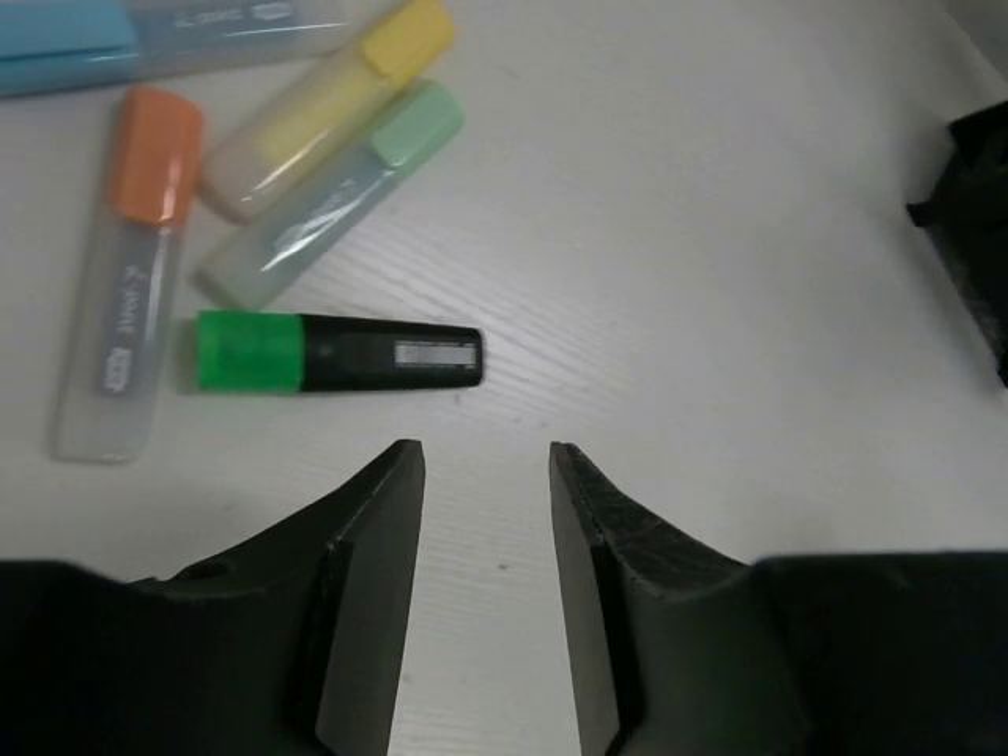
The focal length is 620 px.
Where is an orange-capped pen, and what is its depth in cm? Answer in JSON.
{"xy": [117, 350], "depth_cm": 19.1}
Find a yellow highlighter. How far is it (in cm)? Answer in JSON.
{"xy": [274, 150], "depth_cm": 21.2}
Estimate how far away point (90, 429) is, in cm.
18.8
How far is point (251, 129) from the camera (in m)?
0.211
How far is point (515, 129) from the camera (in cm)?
27.2
